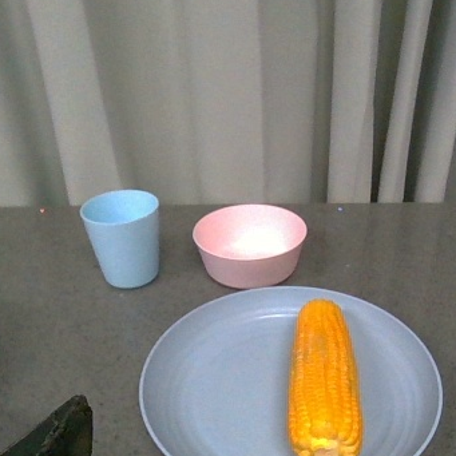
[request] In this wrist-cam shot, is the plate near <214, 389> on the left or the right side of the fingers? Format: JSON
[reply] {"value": "left"}
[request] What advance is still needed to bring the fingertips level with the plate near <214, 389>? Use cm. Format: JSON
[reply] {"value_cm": 24.6}
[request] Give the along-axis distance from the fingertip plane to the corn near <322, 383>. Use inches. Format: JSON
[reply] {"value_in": 8.1}
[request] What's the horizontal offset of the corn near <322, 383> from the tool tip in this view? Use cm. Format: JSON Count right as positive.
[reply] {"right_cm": 3.0}
